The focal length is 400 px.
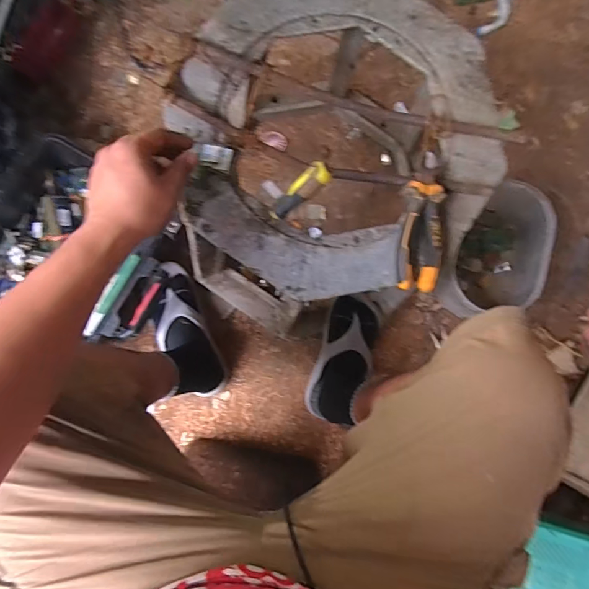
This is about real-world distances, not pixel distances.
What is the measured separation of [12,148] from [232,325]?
0.487 metres

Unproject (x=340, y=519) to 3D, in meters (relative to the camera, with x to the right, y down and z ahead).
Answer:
(0.040, 0.197, 0.347)

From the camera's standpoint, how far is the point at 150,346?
80.0cm

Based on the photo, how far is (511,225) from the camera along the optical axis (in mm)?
815

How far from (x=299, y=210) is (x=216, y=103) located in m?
0.360

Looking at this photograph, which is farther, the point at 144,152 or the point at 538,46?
the point at 538,46

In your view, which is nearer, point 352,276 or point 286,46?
point 352,276

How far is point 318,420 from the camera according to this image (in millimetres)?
801

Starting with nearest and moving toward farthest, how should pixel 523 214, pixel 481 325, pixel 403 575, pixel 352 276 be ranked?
pixel 403 575, pixel 481 325, pixel 352 276, pixel 523 214

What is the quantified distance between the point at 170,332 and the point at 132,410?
1.059 ft

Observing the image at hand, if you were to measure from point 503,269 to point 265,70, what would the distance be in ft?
2.031

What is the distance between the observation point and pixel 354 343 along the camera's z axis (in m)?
0.730

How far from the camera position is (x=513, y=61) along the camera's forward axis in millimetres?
908

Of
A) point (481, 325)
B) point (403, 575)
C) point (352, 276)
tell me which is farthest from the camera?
point (352, 276)

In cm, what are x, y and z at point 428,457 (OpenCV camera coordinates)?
(11.4, 13.9, 33.9)

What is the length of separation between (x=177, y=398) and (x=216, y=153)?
1.704ft

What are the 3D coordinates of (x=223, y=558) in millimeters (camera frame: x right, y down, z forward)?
(-63, 233, 351)

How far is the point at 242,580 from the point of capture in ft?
1.015

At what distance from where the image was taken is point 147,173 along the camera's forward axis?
0.347 m

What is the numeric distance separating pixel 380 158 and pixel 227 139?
0.465 meters

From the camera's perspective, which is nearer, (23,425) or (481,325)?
(23,425)

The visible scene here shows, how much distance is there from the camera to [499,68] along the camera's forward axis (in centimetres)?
90.7

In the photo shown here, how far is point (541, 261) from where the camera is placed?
696mm
